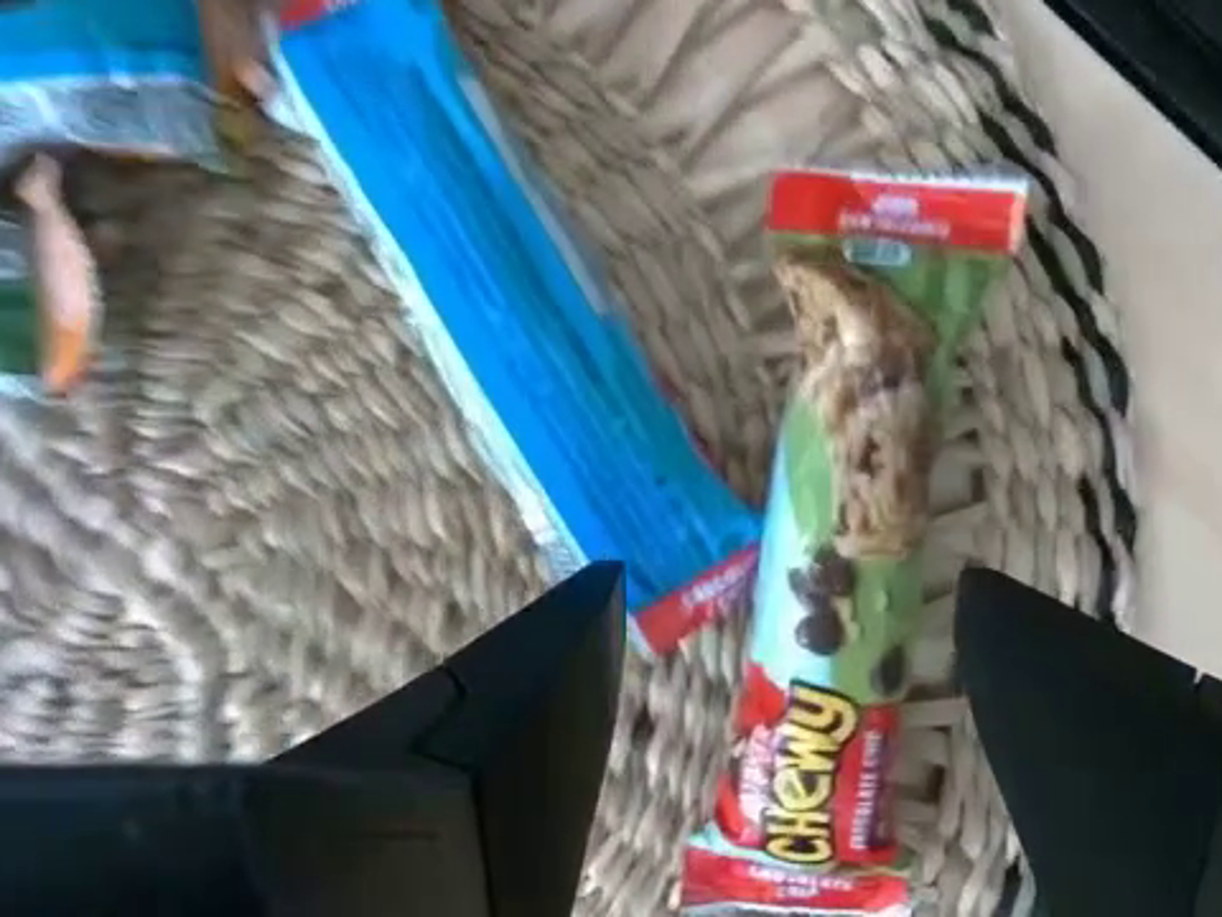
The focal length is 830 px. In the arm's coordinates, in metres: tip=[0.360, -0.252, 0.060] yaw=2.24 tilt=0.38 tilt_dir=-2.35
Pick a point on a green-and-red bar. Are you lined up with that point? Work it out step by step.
Green-and-red bar: at (836, 566)
Spot straight below the gripper: (804, 588)
Offset right in the image ≈ 0.005 m
Offset up in the image ≈ 0.003 m
Image right, in the arm's axes = (cos(yaw), sin(yaw)) = (cos(2.24), sin(2.24)) = (-0.620, 0.784)
Image up, in the arm's axes = (-sin(yaw), cos(yaw)) = (-0.784, -0.620)
Move = offset right × image right + offset up × image up = 0.005 × (-0.620, 0.784) + 0.003 × (-0.784, -0.620) = (-0.005, 0.002) m
New position = tip + move = (0.360, -0.252) + (-0.005, 0.002) = (0.355, -0.250) m
Distance to move = √((-0.005)² + 0.002²) = 0.005 m
Lined up (within 0.02 m)? 0.005 < 0.02, so yes
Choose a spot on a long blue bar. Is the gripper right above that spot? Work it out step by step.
Long blue bar: at (479, 291)
Spot straight below the gripper: (804, 588)
Offset right in the image ≈ -0.053 m
Offset up in the image ≈ 0.048 m
Image right, in the arm's axes = (cos(yaw), sin(yaw)) = (cos(2.24), sin(2.24)) = (-0.620, 0.784)
Image up, in the arm's axes = (-sin(yaw), cos(yaw)) = (-0.784, -0.620)
Move = offset right × image right + offset up × image up = -0.053 × (-0.620, 0.784) + 0.048 × (-0.784, -0.620) = (-0.005, -0.071) m
New position = tip + move = (0.360, -0.252) + (-0.005, -0.071) = (0.355, -0.323) m
Distance to move = √((-0.005)² + (-0.071)²) = 0.071 m
Lined up (within 0.02 m)? 0.071 ≥ 0.02, so no
